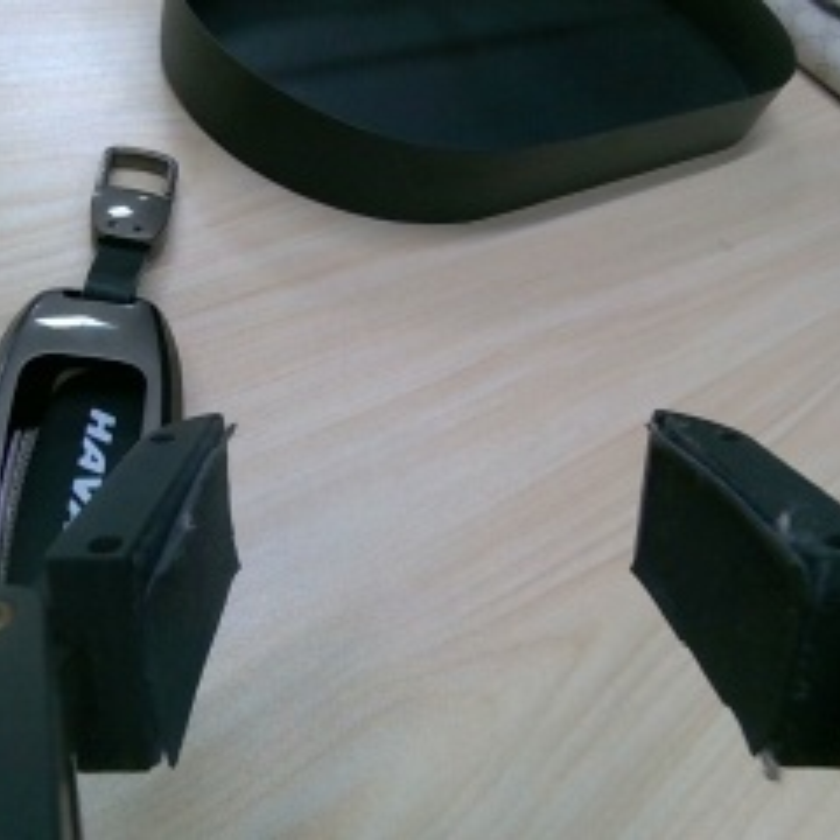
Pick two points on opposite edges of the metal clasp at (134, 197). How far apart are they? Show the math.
True size: about 1.9 cm
Edges: (97, 190), (169, 204)
Size in pixels = sqrt((169 - 97)^2 + (204 - 190)^2) = 73 px
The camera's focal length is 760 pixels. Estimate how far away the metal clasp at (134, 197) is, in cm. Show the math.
Depth = focal length * true size / size in pixels = 760 * 1.9 / 73 = 19.8 cm
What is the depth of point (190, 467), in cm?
8.7
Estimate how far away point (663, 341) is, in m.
0.247
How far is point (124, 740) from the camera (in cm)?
7.1
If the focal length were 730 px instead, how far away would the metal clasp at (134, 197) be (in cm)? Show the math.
Depth = focal length * true size / size in pixels = 730 * 1.9 / 73 = 19.0 cm
